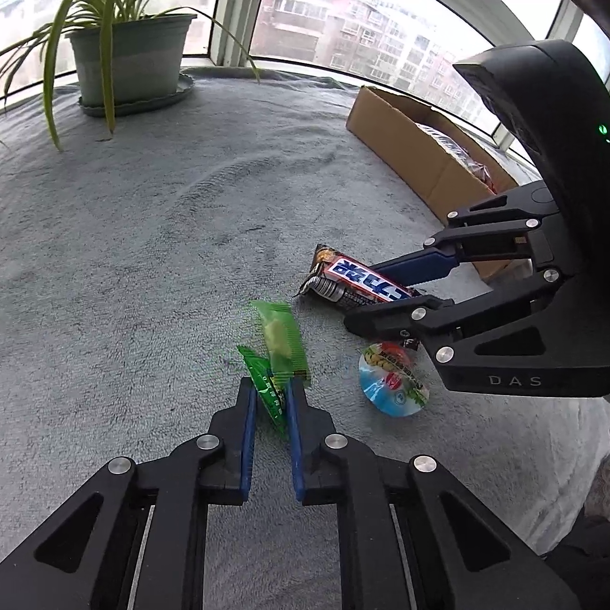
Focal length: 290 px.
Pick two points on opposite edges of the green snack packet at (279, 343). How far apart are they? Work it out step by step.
Physical size ~ 1.7 cm
Edge pixels: (267, 347), (300, 337)
Apparent size = sqrt((300 - 267)**2 + (347 - 337)**2) = 34 px
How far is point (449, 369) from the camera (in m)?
0.085
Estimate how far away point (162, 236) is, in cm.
15.9
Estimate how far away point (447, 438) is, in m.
0.133
